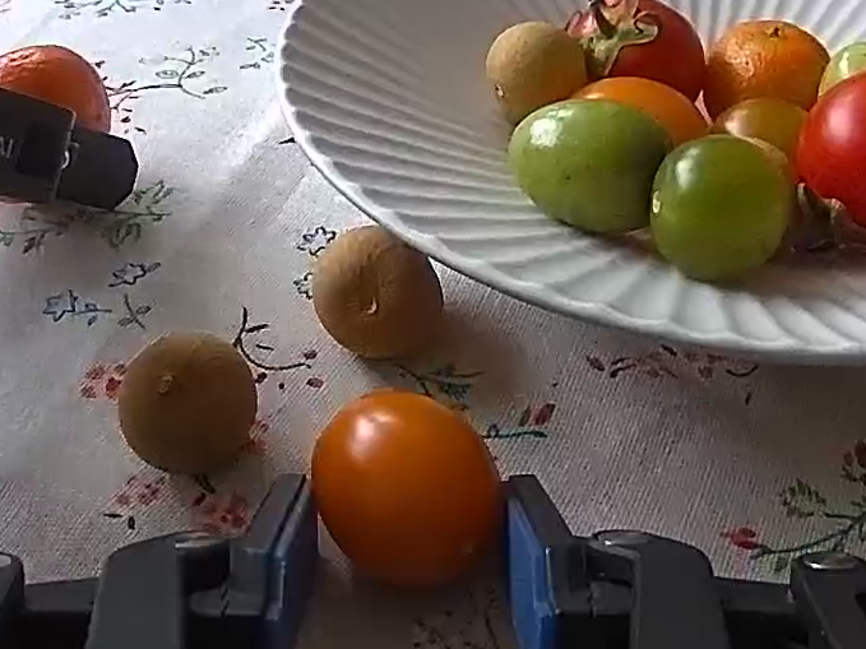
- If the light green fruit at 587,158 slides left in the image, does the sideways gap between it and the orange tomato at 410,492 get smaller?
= yes
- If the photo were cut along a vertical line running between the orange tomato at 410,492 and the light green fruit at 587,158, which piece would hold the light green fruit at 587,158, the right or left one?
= right
